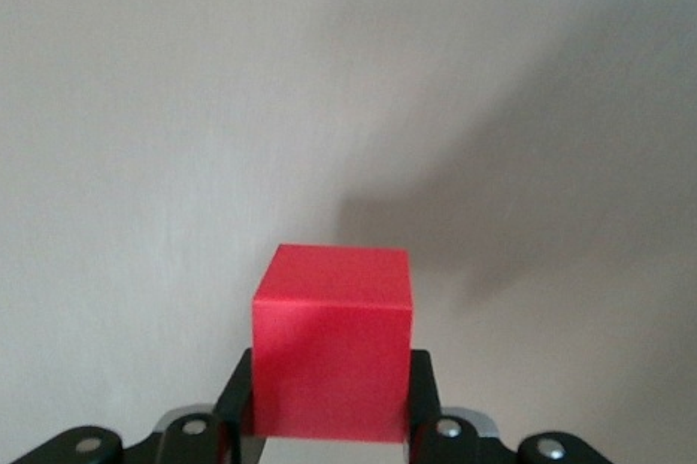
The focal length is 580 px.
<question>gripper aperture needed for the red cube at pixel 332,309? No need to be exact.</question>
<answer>0.03 m</answer>
